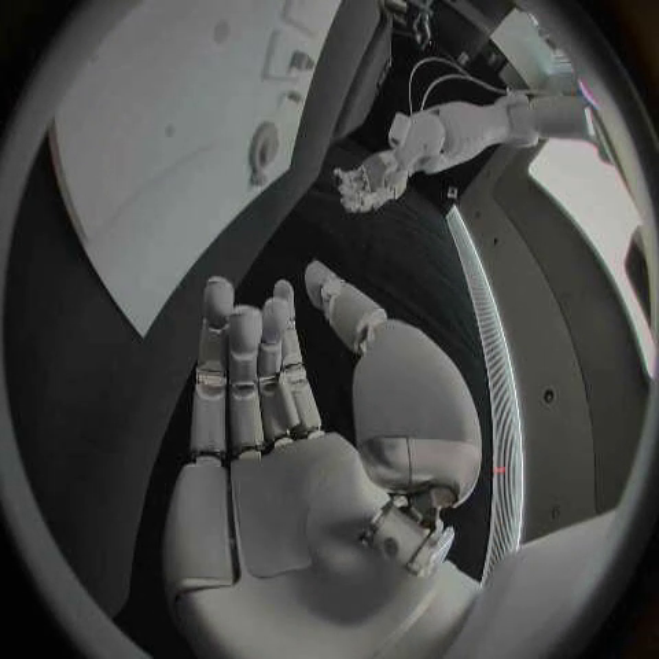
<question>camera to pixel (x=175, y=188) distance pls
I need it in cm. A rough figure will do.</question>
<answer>12</answer>
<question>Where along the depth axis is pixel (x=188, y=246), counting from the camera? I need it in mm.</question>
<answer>176</answer>
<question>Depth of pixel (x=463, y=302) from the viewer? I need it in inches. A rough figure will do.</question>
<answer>57</answer>
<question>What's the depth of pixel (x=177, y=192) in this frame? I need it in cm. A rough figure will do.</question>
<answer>12</answer>
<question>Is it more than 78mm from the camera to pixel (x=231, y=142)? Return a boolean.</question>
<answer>True</answer>
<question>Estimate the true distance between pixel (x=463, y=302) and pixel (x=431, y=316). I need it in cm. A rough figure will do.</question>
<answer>67</answer>
